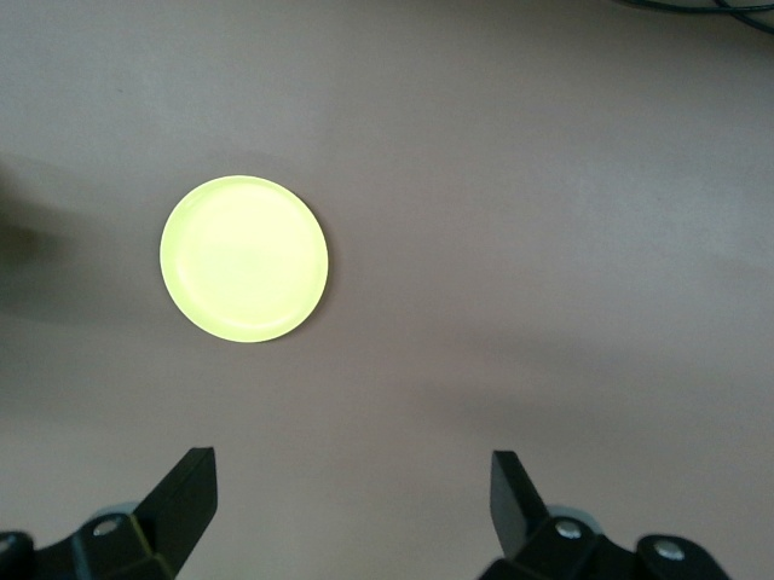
Would the yellow plate make it through a 12 inches-wide passage?
Yep
How far from the camera would you say the yellow plate is (inches)? Roughly is fine.
~20 inches
